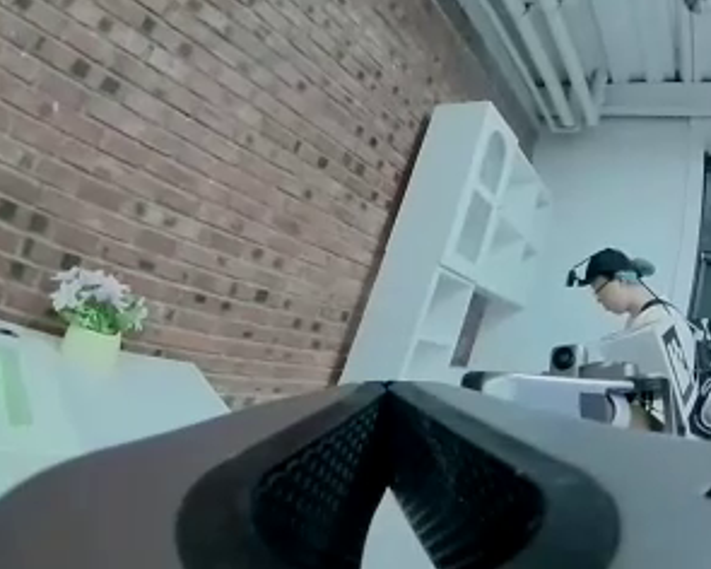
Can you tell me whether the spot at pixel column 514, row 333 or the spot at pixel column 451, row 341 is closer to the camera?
The spot at pixel column 451, row 341.

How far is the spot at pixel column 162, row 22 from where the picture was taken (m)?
0.70 m.

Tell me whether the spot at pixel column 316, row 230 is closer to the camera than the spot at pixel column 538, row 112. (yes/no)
Yes.

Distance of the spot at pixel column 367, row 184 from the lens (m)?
1.33 m.

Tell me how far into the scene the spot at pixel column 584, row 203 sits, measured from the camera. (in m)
2.05 m.

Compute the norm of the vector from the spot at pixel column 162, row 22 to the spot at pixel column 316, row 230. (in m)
0.78 m.

